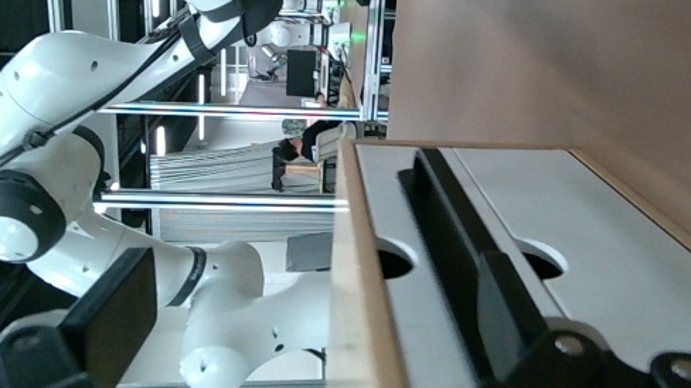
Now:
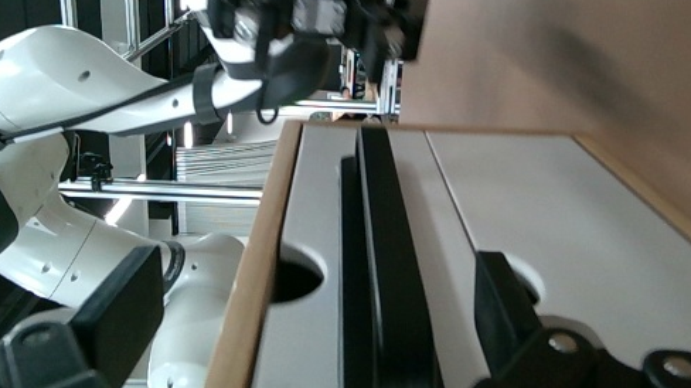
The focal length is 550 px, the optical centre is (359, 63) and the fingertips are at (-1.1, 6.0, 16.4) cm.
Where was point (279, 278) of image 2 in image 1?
[381, 261]
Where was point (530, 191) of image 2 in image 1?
[545, 196]
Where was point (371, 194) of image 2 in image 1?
[449, 197]
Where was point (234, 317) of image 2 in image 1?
[363, 284]
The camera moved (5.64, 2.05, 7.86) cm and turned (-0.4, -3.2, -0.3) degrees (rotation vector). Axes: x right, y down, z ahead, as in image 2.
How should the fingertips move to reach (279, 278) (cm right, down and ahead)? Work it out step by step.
Same point in image 1: (381, 261)
Lens distortion: small
With the camera's turn undone = (381, 261) rotated by (0.4, 3.2, 0.3) degrees = (411, 258)
Disparity in x = 411 − 279 = 132 px
Pixels from centre = 411 − 359 = 52 px
Depth = (focal length × move right − pixels from centre × move ahead) / disparity = (550 × 5.64 − 52 × 7.86) / 132 = (3102 − 408.72) / 132 = 2693.28 / 132 = 20.4 cm
Right of the camera = (x − centre x) × depth / focal length = (279 − 359) × 20.4 / 550 = -3.0 cm
Down from the camera = (y − centre y) × depth / focal length = (278 − 63) × 20.4 / 550 = 8.0 cm
Offset = (right, down, depth) − fingertips = (-3.0, 8.0, 20.4) − (-1.1, 6.0, 16.4) = (-1.9, 2.0, 4.0) cm
Between the fingers? no
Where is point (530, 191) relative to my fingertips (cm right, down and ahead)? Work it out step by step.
Same point in image 1: (545, 196)
Lens distortion: small
With the camera's turn undone = (545, 196) rotated by (0.4, 3.2, 0.3) degrees = (579, 196)
Disparity in x = 579 − 530 = 49 px
Pixels from centre = 579 − 359 = 220 px
Depth = (focal length × move right − pixels from centre × move ahead) / disparity = (550 × 5.64 − 220 × 7.86) / 49 = (3102 − 1729.2) / 49 = 1372.8 / 49 = 28.0 cm
Right of the camera = (x − centre x) × depth / focal length = (530 − 359) × 28.0 / 550 = 8.7 cm
Down from the camera = (y − centre y) × depth / focal length = (191 − 63) × 28.0 / 550 = 6.5 cm
Offset = (right, down, depth) − fingertips = (8.7, 6.5, 28.0) − (-1.1, 6.0, 16.4) = (9.8, 0.5, 11.6) cm
Between the fingers? no
